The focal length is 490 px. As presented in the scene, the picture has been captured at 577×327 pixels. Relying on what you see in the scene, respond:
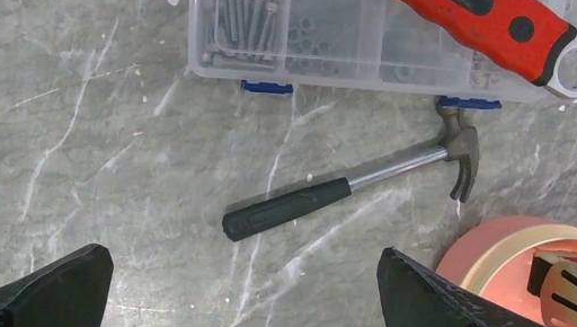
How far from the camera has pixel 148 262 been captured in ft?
0.98

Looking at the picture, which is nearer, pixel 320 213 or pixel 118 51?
pixel 118 51

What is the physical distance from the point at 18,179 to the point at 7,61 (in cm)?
6.9

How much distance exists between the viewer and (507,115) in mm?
326

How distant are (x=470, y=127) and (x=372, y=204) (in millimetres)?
76

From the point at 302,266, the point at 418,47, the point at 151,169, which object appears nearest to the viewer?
the point at 418,47

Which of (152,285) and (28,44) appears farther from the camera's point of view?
(152,285)

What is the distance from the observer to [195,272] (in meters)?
0.30

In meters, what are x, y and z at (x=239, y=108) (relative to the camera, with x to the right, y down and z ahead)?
(-0.030, -0.033, 0.298)

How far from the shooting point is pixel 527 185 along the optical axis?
334mm

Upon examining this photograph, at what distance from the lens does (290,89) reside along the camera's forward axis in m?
0.26

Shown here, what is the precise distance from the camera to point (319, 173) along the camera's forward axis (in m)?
0.31

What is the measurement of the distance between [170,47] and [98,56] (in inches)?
1.66

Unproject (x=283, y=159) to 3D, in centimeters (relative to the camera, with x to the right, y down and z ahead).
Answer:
(-0.4, -0.2, 30.6)

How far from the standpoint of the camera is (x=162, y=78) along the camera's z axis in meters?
0.29

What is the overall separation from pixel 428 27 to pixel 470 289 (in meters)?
0.15

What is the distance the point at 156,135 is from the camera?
0.29 m

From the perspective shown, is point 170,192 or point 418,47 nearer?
point 418,47

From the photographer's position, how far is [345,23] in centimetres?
26.0

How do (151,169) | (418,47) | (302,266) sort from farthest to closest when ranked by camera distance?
(302,266) → (151,169) → (418,47)

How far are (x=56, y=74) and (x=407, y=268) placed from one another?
24.1 cm

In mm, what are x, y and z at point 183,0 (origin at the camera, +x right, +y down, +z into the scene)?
(-62, -94, 286)

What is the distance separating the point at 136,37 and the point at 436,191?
210 millimetres
